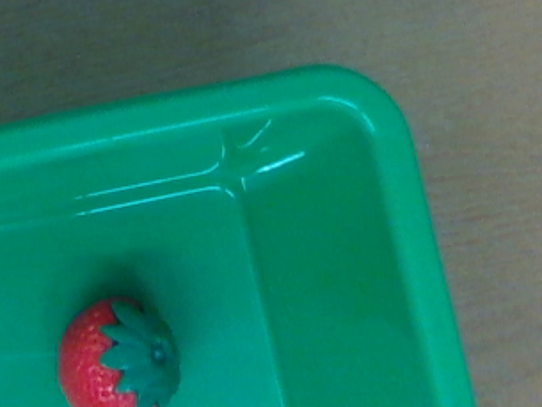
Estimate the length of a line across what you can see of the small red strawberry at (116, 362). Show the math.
Real size: about 4.3 cm
Opposite edges: (59, 362), (178, 362)
Size in the image = 178 - 59 = 119 px
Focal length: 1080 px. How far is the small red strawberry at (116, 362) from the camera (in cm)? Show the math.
Depth = focal length * real size / size in the image = 1080 * 4.3 / 119 = 39.0 cm
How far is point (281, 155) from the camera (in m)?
0.364
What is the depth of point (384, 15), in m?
0.438
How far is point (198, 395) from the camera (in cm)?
42.2
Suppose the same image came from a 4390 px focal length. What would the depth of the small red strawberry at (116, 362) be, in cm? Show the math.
Depth = focal length * real size / size in the image = 4390 * 4.3 / 119 = 158.6 cm
